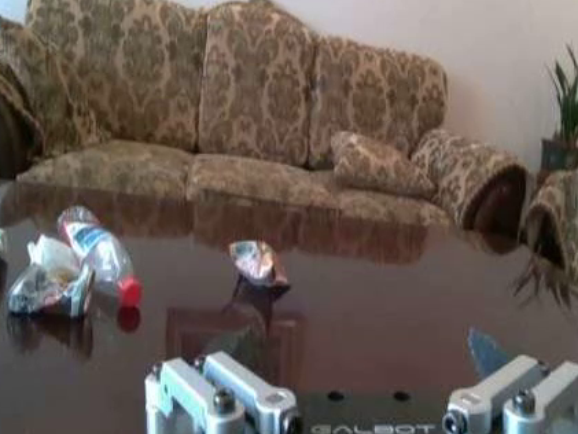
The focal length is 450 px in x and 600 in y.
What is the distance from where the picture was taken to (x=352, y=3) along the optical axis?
2.325 meters

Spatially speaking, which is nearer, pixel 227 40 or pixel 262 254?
pixel 262 254

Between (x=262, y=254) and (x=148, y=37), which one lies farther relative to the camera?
(x=148, y=37)

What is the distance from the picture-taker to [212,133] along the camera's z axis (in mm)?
1992

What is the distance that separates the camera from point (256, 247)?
0.766 m

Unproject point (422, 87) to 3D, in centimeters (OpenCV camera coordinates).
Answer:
(65.9, -48.4, 214.4)

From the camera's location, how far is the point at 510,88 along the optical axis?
2.508m

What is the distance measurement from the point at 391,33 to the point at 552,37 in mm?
1019

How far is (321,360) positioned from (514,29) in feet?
8.094

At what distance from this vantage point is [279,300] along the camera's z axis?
2.363 feet

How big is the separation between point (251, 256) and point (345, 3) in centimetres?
183.7

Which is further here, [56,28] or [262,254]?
[56,28]

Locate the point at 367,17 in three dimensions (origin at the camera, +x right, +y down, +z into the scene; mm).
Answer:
(421, -808, 2346)

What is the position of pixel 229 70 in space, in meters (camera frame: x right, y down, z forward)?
(-0.259, -0.491, 2.009)

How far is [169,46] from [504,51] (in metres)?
1.847

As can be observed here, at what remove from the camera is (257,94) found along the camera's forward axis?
2.024 metres

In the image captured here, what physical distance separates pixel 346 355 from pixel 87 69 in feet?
5.472

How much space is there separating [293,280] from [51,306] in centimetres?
34.8

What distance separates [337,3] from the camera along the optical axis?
2.316 meters

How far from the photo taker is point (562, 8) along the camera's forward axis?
8.100ft

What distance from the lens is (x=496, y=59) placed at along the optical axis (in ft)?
8.115
